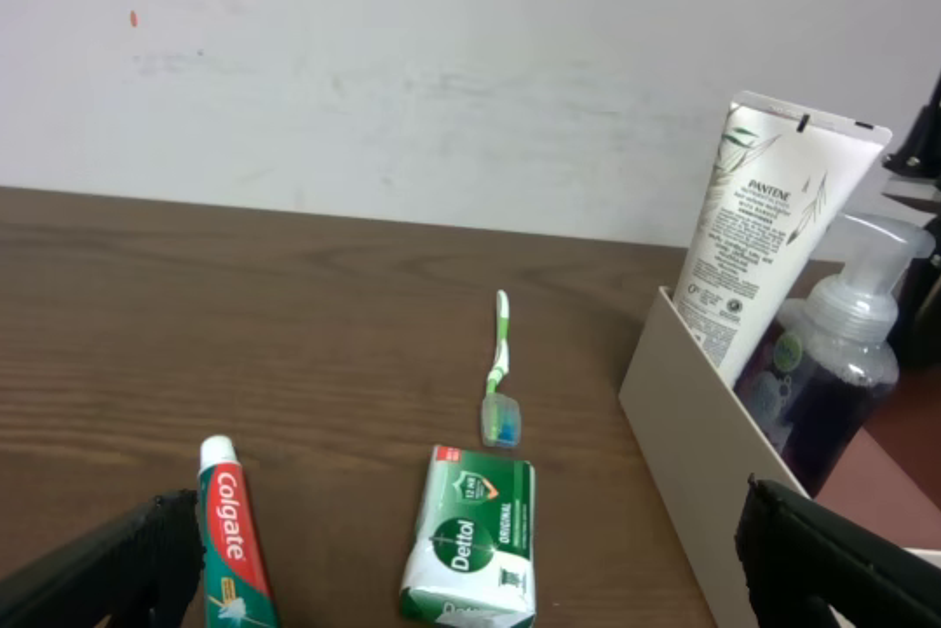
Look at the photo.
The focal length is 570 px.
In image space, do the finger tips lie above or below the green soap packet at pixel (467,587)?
above
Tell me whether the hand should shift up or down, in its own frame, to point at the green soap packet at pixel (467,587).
down
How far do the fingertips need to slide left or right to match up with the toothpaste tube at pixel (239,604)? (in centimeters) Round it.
left: 9cm
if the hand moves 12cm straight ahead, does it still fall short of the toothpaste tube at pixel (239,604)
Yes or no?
no
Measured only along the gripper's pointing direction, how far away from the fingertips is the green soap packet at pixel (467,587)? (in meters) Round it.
0.09m
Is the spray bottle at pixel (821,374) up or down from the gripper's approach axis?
down
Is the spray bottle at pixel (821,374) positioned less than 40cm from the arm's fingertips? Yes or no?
yes
